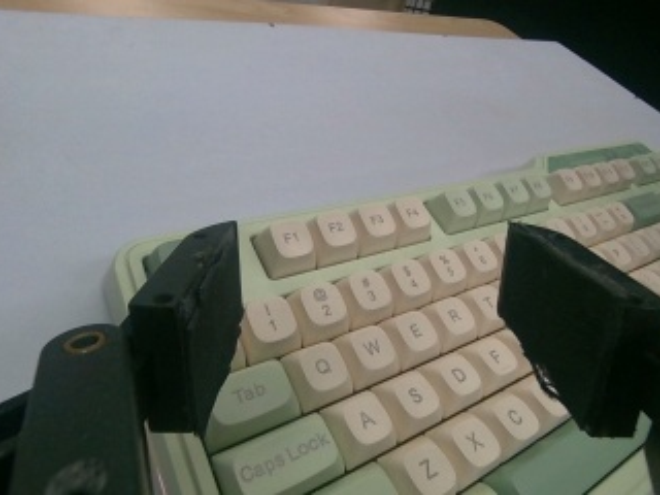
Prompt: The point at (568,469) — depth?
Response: 5 in

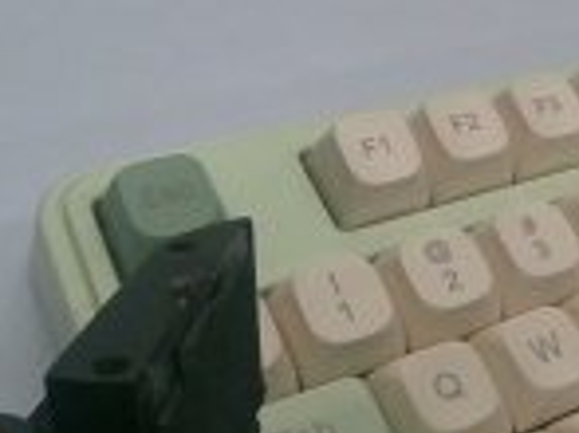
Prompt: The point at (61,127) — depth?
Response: 8 in

